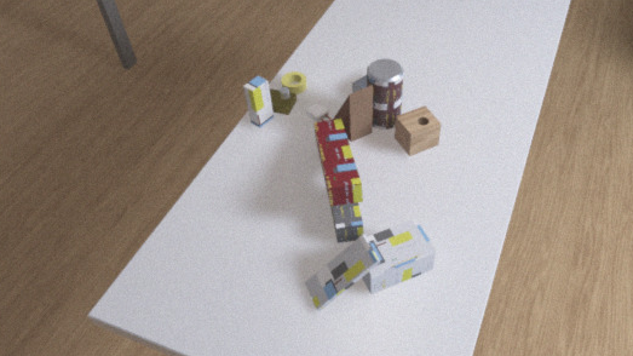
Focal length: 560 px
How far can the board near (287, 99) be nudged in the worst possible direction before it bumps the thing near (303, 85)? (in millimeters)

14 millimetres.

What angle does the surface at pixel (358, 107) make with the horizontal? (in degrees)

90°.

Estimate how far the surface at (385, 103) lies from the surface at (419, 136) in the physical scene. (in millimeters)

87 millimetres.

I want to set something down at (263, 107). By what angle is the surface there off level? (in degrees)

90°.

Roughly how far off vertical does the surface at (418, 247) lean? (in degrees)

89°.

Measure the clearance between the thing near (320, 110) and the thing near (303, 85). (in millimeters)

57 millimetres.

